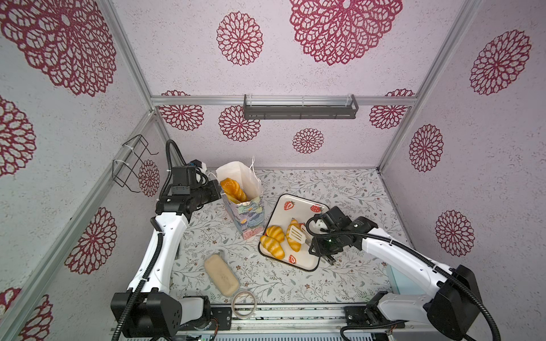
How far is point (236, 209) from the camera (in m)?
0.774
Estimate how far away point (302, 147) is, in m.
1.187
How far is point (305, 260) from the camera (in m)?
0.885
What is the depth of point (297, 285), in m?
0.838
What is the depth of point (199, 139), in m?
1.125
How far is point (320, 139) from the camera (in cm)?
114.3
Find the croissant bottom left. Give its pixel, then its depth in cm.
(272, 244), 89.1 cm
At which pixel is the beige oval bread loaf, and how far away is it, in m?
(218, 271), 0.833 m
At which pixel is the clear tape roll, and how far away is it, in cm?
(237, 314), 74.8 cm
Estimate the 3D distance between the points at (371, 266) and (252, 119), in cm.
85.6
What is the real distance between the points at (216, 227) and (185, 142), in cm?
50.0
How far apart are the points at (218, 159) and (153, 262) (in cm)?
87.0
